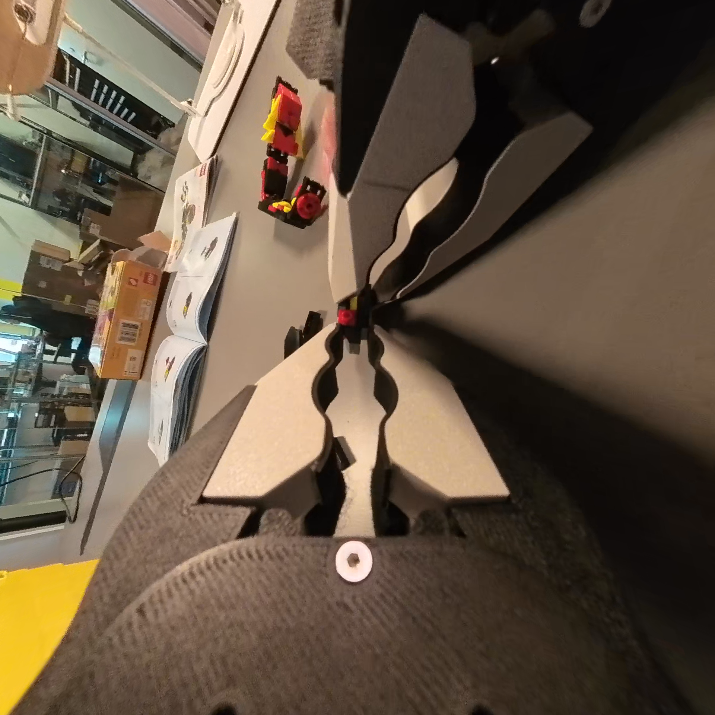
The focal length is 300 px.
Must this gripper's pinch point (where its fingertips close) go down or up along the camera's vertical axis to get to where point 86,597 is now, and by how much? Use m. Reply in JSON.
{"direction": "down", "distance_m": 0.055}

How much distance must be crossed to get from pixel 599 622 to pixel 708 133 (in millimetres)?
130

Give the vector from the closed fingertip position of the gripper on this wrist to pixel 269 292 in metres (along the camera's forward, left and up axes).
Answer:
(0.082, 0.069, 0.036)

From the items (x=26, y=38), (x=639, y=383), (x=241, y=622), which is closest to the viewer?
(x=241, y=622)

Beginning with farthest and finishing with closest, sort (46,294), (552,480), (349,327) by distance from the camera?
(46,294)
(349,327)
(552,480)

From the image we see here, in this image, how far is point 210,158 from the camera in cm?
34.9

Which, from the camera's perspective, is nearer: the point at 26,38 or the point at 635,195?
the point at 635,195

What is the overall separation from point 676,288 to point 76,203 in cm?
655.5

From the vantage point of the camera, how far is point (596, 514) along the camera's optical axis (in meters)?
0.089

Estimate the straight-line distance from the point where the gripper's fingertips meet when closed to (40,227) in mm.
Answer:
6668

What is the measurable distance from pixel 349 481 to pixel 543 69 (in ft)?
0.547

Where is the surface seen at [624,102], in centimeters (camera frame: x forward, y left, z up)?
(8.4, -7.5, 7.1)

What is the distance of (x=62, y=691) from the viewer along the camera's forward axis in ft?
0.131

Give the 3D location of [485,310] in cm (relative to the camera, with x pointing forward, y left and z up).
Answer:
(12.1, -5.2, 1.9)

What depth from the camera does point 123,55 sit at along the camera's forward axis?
3044mm

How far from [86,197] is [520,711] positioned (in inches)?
253.76

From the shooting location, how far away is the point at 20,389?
363.7cm

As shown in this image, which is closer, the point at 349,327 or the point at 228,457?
the point at 228,457

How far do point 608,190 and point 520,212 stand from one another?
1.05 inches

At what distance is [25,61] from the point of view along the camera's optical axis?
0.293m

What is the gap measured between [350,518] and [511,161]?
0.517 ft

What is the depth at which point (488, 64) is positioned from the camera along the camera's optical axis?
0.092 metres

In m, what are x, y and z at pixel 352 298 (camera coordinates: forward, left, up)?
(0.144, 0.002, 0.028)

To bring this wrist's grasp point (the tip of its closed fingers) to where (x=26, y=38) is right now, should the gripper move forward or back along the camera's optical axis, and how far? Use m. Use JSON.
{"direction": "forward", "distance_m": 0.135}

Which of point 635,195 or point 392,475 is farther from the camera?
point 635,195

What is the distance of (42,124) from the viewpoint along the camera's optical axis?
391.4 cm

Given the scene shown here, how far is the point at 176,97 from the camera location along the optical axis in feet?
11.307
